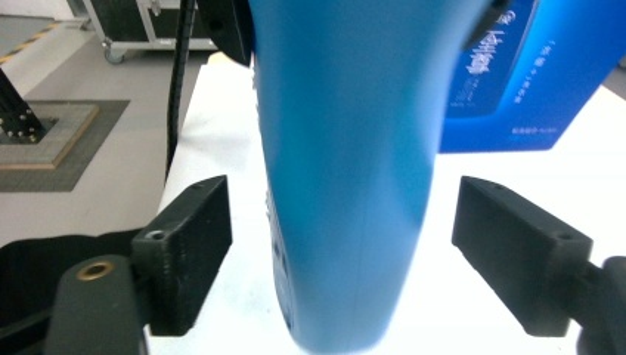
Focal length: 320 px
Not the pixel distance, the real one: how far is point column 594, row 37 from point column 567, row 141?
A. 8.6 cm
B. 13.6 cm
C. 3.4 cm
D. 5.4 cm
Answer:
B.
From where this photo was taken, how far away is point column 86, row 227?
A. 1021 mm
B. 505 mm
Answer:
A.
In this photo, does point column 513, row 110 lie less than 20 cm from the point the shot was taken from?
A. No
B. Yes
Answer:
A.
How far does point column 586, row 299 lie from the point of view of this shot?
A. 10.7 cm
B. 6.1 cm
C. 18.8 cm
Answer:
B.
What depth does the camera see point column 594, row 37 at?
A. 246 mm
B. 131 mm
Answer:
A.
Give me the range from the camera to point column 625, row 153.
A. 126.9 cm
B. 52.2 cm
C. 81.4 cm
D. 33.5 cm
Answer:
D.
